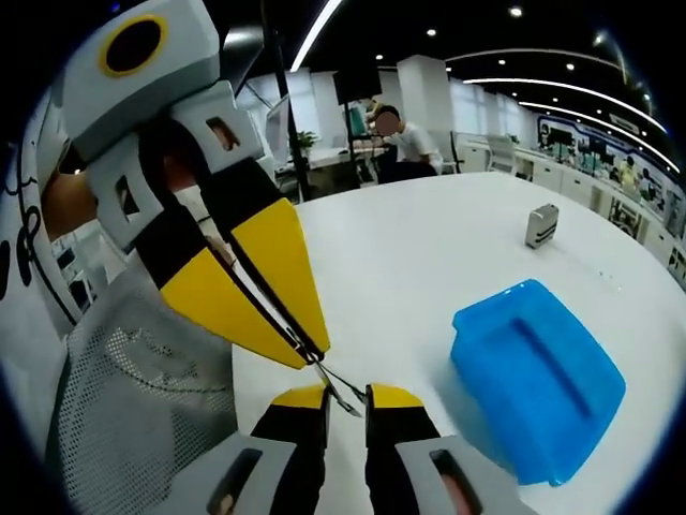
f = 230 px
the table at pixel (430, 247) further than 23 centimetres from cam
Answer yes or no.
Yes

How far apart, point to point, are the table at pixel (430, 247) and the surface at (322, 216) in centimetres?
29.0

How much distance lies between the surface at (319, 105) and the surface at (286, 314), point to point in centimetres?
477.9

